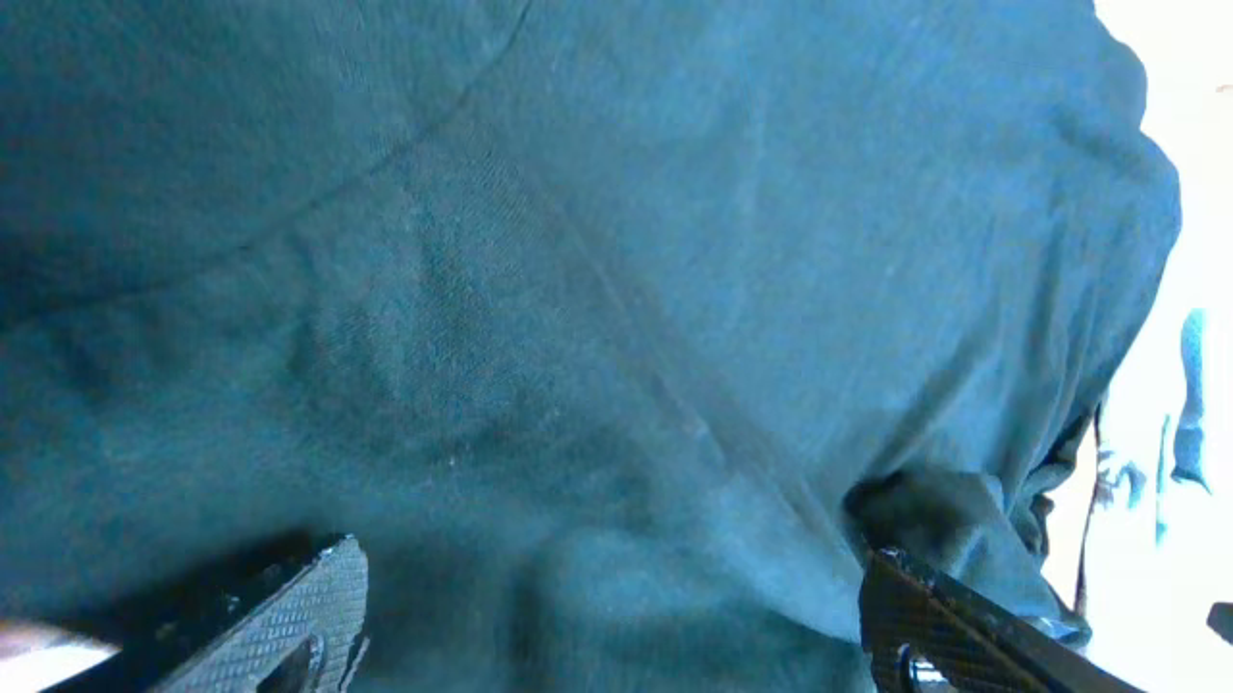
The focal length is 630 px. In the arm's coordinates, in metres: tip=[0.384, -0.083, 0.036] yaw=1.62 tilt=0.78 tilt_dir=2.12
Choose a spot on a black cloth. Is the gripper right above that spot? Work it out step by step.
Black cloth: at (623, 299)
Where the gripper would land: (467, 491)
Error right in the picture ≈ 0.043 m
Error up in the picture ≈ 0.039 m
Picture right, in the arm's axes = (cos(yaw), sin(yaw)) = (cos(1.62), sin(1.62)) = (-0.049, 0.999)
Picture up, in the arm's axes = (-sin(yaw), cos(yaw)) = (-0.999, -0.049)
Move = error right * picture right + error up * picture up = 0.043 * (-0.049, 0.999) + 0.039 * (-0.999, -0.049) = (-0.041, 0.041) m
Goal = tip + move = (0.384, -0.083) + (-0.041, 0.041) = (0.343, -0.042) m
Length of the move = sqrt((-0.041)^2 + 0.041^2) = 0.058 m
Lined up (within 0.02 m)? 0.058 >= 0.02, so no
